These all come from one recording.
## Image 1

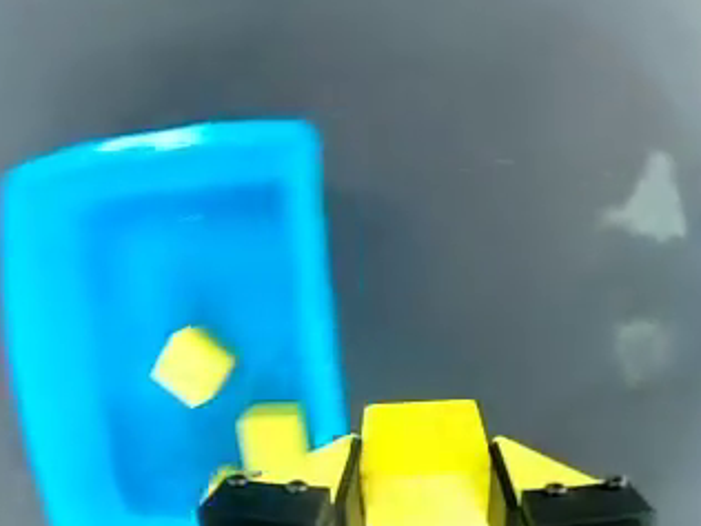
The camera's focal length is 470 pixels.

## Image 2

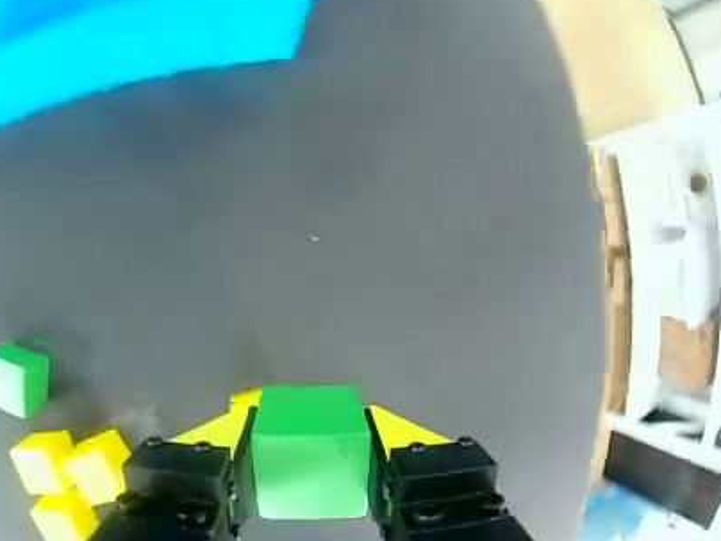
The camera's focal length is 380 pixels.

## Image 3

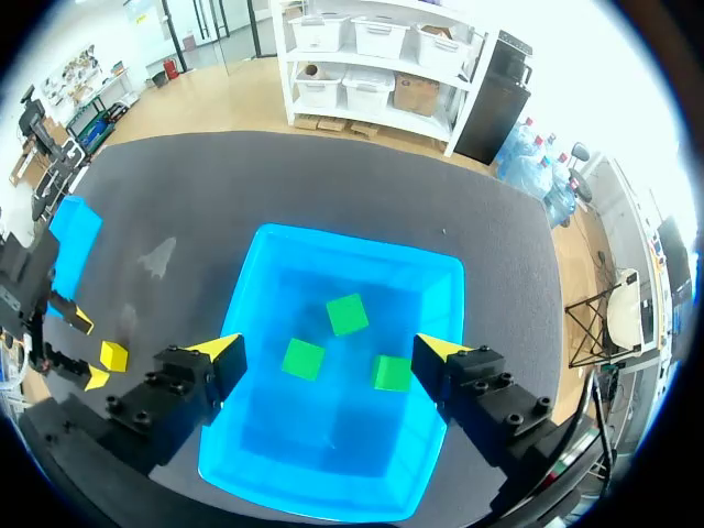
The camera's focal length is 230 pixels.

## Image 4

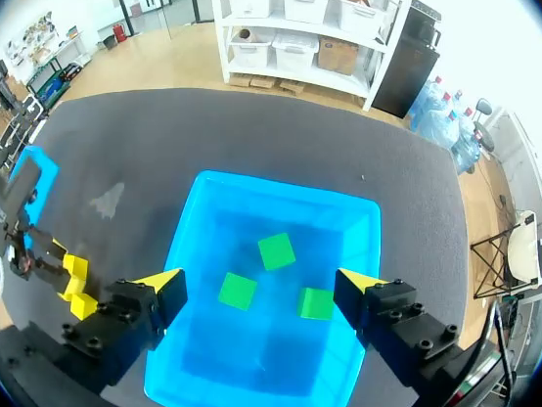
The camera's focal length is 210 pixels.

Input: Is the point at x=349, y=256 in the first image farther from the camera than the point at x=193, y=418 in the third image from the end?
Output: yes
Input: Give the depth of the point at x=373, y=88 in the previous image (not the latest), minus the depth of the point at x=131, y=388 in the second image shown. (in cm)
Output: 88
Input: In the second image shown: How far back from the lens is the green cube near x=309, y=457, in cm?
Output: 8
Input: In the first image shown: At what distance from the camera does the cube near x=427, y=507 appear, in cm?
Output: 10
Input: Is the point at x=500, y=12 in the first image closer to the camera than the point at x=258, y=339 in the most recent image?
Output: no
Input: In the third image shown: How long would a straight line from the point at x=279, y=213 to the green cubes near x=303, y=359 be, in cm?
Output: 17
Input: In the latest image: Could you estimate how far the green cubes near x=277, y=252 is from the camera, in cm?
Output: 19
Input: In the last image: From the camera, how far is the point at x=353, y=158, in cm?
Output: 27
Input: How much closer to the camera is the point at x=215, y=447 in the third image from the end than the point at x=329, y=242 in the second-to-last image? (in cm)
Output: 10
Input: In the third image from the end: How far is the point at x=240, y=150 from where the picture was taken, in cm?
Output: 18
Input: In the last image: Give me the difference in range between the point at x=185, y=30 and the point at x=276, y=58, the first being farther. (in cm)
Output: 74
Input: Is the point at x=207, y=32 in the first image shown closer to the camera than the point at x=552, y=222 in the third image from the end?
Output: no
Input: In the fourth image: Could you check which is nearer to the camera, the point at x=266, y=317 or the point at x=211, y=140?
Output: point at x=266, y=317
